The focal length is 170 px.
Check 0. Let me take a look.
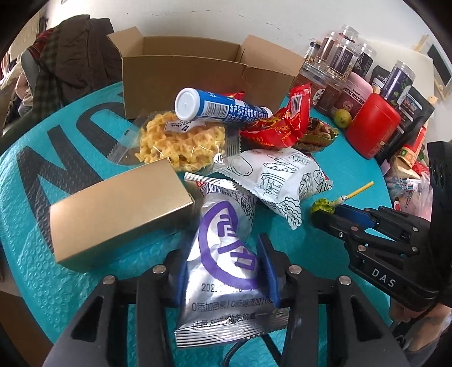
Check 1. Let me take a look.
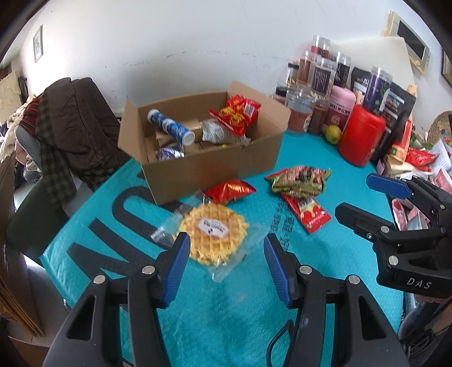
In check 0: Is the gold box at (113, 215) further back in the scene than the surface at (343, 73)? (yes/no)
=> No.
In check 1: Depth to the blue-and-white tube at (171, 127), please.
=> About 12.1 inches.
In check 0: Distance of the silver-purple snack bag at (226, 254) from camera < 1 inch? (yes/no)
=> No.
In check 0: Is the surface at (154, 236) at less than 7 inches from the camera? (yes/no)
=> Yes.
